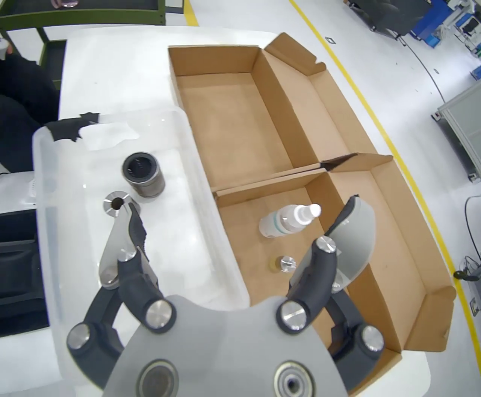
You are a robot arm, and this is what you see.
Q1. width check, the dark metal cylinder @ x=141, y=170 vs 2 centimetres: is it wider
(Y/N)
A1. Y

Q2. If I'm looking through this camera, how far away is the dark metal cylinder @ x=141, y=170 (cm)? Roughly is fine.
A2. About 27 centimetres from the camera.

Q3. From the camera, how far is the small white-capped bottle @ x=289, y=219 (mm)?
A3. About 232 millimetres from the camera.

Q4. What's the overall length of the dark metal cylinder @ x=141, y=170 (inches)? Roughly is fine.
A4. About 3 inches.

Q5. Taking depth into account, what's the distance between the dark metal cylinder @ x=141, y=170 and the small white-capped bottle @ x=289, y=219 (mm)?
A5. Close to 228 millimetres.

